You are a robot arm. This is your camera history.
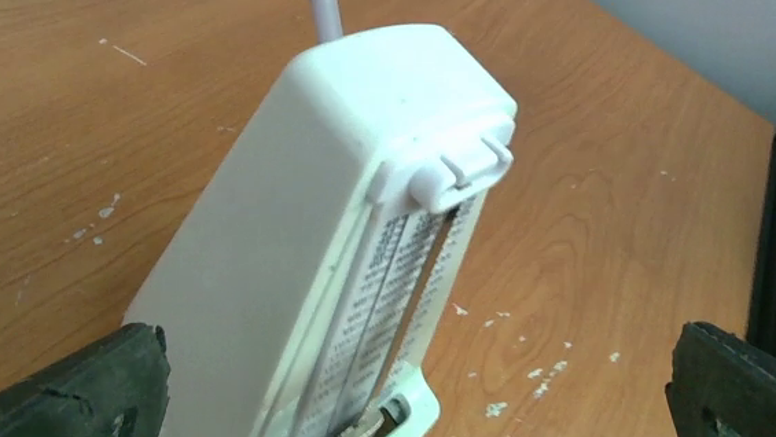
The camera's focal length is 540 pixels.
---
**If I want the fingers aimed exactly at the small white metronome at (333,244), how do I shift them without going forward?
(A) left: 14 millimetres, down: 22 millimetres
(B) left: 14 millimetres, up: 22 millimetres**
(B) left: 14 millimetres, up: 22 millimetres

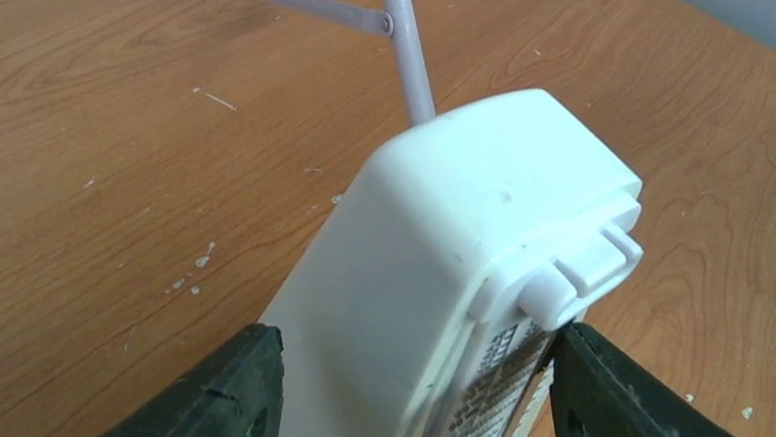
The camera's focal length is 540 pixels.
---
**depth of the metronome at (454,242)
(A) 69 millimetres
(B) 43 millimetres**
(A) 69 millimetres

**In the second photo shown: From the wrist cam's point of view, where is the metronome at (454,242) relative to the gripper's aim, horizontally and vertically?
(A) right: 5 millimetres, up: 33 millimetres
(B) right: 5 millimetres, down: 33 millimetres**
(A) right: 5 millimetres, up: 33 millimetres

